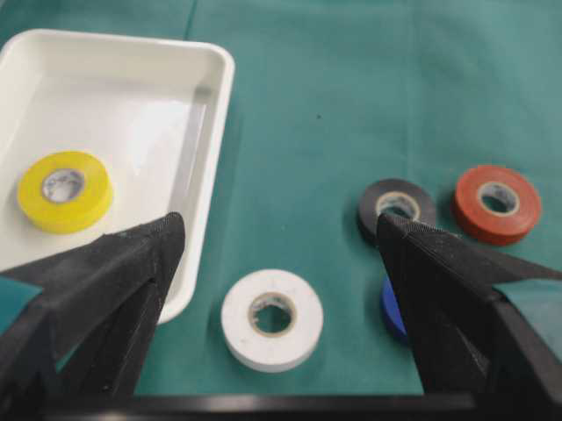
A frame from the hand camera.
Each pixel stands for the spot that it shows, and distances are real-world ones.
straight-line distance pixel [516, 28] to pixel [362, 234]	0.35m
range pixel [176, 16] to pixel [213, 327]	0.37m
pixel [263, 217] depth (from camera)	0.49m
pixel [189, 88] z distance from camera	0.57m
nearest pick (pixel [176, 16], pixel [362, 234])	pixel [362, 234]
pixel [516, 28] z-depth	0.64m
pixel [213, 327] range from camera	0.43m
